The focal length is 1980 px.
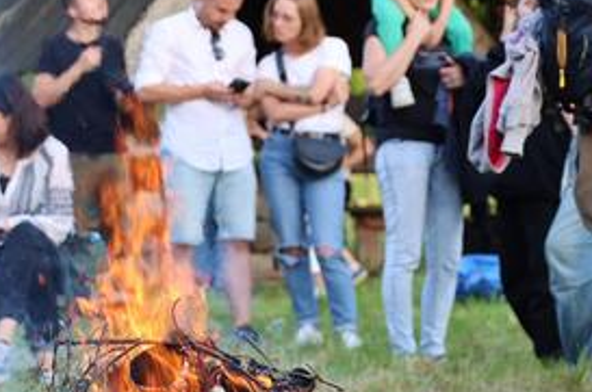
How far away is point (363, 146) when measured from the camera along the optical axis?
16524mm

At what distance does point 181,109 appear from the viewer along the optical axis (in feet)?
35.7

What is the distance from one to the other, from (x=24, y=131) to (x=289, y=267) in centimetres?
167

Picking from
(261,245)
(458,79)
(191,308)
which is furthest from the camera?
(261,245)

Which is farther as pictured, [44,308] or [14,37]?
[14,37]

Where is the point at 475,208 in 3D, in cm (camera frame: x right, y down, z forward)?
(97, 7, 1064)

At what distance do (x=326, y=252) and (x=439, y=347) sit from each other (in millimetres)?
941

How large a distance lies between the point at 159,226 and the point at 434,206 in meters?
1.78

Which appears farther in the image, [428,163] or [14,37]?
[14,37]

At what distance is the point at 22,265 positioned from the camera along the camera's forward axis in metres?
9.87

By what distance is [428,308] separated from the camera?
32.6 ft

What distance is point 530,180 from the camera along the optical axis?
9562 mm

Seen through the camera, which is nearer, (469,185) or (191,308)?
(191,308)

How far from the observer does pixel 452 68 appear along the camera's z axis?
972 centimetres

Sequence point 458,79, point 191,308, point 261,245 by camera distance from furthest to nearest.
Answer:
point 261,245 → point 458,79 → point 191,308

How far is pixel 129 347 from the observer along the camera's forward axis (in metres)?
6.01

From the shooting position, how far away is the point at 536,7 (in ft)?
24.8

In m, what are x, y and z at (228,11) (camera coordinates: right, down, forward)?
(-0.37, -1.02, 10.95)

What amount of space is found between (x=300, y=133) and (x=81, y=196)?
1.95 meters

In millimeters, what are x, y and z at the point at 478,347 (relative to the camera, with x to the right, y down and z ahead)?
(967, 806, 10486)

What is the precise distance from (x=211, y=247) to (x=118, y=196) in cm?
65

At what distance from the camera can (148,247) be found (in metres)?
8.48

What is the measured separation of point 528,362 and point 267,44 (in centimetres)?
905
